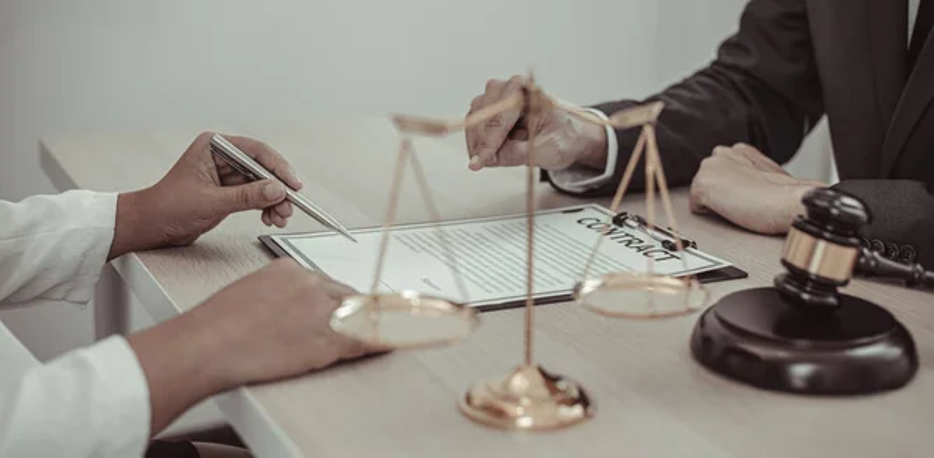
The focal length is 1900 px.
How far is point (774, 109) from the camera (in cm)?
178.5
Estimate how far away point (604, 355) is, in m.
1.186
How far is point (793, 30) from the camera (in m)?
1.786
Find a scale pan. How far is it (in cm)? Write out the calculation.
Pixel: (403, 320)
Edges: (332, 318), (478, 323)
Size in pixels = √((478 − 332)² + (323 − 318)²) = 146 px
Physical size ≈ 8.3 cm
Distance from the camera = focal length × physical size ÷ size in pixels = 1900 × 8.3 ÷ 146 = 108.0 cm
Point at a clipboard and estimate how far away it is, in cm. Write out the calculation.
Pixel: (511, 304)
Edges: (259, 239), (744, 276)
Size in pixels = √((744 − 259)² + (276 − 239)²) = 486 px
Physical size ≈ 34.2 cm
Distance from the camera = focal length × physical size ÷ size in pixels = 1900 × 34.2 ÷ 486 = 133.7 cm
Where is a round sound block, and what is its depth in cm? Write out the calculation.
Pixel: (804, 345)
Edges: (693, 334), (917, 357)
Size in pixels = √((917 − 693)² + (357 − 334)²) = 225 px
Physical size ≈ 13.5 cm
Distance from the camera = focal length × physical size ÷ size in pixels = 1900 × 13.5 ÷ 225 = 114.0 cm
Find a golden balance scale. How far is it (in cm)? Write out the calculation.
Pixel: (459, 321)
Edges: (375, 346), (662, 106)
Size in pixels = √((662 − 375)² + (346 − 106)²) = 374 px
Physical size ≈ 21.5 cm
Distance from the camera = focal length × physical size ÷ size in pixels = 1900 × 21.5 ÷ 374 = 109.2 cm
